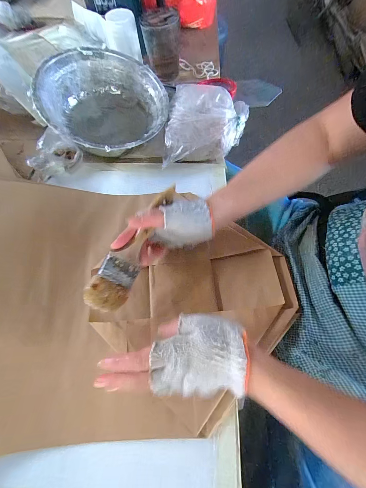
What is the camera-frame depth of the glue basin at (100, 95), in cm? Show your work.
Edge pixels: (32, 99), (169, 99)
True span parallel to the image plane ≈ 27.7 cm
Span in pixels = 169 - 32 = 137 px
Focal length ≈ 210 px
Depth = focal length * true span / span in pixels = 210 * 27.7 / 137 = 42.5 cm
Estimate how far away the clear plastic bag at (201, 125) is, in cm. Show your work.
Edge pixels: (165, 126), (245, 126)
True span parallel to the image plane ≈ 16.0 cm
Span in pixels = 245 - 165 = 80 px
Depth = focal length * true span / span in pixels = 210 * 16.0 / 80 = 42.0 cm
